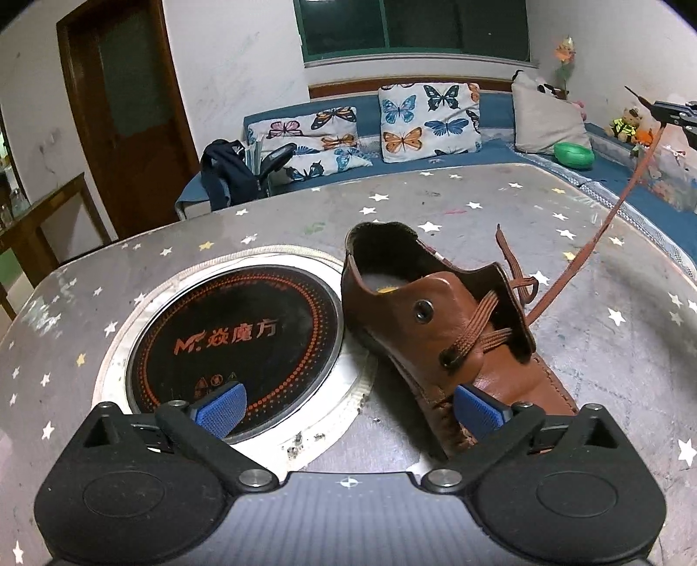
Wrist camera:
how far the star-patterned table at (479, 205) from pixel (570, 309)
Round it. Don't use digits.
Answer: nine inches
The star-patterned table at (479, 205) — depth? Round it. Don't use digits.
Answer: seventeen inches
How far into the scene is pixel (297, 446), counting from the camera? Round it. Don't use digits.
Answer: eight inches
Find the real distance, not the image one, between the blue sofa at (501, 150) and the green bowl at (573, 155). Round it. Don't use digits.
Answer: seventeen inches
